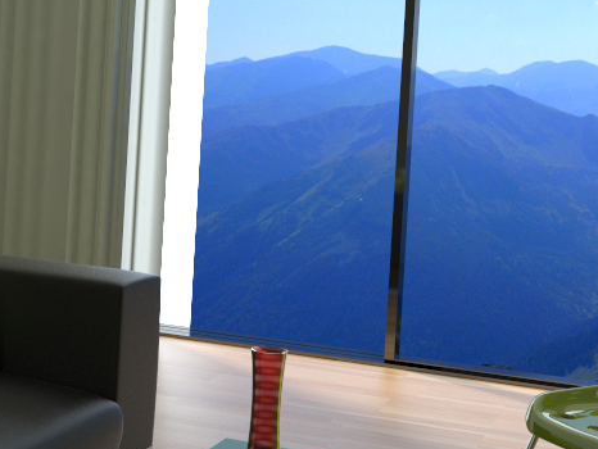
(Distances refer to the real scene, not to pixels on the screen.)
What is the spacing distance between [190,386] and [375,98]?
7.05m

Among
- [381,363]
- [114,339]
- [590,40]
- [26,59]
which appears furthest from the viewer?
[590,40]

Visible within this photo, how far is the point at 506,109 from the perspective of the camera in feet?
35.9

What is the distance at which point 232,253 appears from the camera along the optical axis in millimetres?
11189

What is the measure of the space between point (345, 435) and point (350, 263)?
738cm

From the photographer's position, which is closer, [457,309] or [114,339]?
[114,339]

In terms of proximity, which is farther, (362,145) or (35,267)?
(362,145)

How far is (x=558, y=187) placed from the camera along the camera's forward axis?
35.7 ft

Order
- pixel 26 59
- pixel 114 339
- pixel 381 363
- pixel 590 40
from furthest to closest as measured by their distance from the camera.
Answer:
pixel 590 40, pixel 26 59, pixel 381 363, pixel 114 339

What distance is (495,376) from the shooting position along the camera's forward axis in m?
4.97

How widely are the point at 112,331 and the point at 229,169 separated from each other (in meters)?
8.27

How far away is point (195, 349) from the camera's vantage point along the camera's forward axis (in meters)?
5.13

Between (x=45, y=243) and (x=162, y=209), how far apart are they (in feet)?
2.09

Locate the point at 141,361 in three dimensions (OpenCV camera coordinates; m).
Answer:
(-0.41, 0.36, 2.99)

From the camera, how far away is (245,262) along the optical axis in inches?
442

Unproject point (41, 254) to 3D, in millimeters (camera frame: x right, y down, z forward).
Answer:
(-1227, 146, 5380)

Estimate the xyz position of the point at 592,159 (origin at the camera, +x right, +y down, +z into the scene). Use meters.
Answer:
(2.69, -0.61, 10.77)

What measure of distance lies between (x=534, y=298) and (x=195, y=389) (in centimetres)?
711

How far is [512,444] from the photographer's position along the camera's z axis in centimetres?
399

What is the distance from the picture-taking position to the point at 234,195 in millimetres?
11126

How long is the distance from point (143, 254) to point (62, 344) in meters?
2.34

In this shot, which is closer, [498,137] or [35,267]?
[35,267]

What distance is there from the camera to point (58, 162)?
535 centimetres
